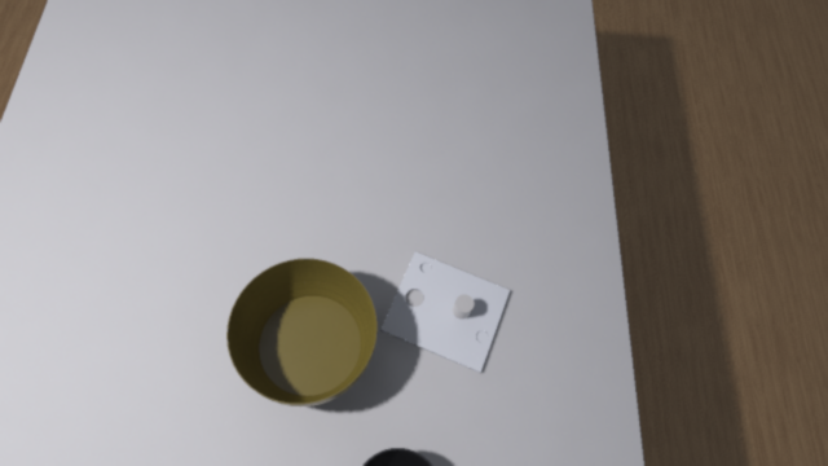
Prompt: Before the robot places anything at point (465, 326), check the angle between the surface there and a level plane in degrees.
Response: 0

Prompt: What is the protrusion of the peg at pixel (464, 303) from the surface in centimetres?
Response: 4.3

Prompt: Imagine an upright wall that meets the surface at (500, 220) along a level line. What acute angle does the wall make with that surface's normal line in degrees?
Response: 0

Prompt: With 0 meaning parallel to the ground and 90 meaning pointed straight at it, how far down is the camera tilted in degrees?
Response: 66

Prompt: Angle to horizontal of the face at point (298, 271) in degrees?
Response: 83

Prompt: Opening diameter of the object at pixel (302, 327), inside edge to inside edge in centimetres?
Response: 21.6

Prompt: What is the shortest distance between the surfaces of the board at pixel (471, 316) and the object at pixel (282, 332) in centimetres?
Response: 2.8

